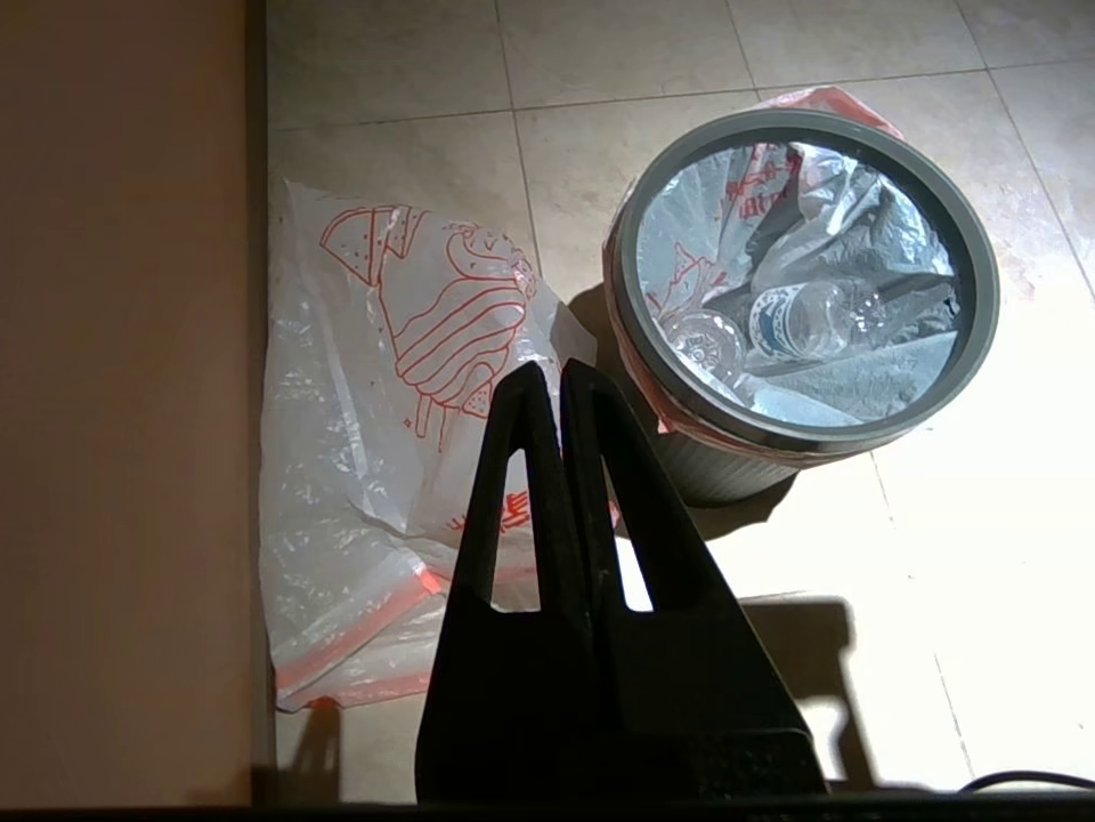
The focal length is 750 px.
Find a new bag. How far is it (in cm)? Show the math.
Pixel: (374, 377)
Endpoints: (414, 693), (434, 213)
Apparent span = sqrt((434 - 414)**2 + (693 - 213)**2) = 480 px
Physical span ~ 41.4 cm
Depth = focal length * physical span / apparent span = 750 * 41.4 / 480 = 64.7 cm
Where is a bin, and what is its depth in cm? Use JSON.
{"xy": [984, 307], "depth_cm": 49.3}
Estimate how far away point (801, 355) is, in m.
0.52
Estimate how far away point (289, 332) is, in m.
0.68
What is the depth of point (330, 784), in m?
0.63
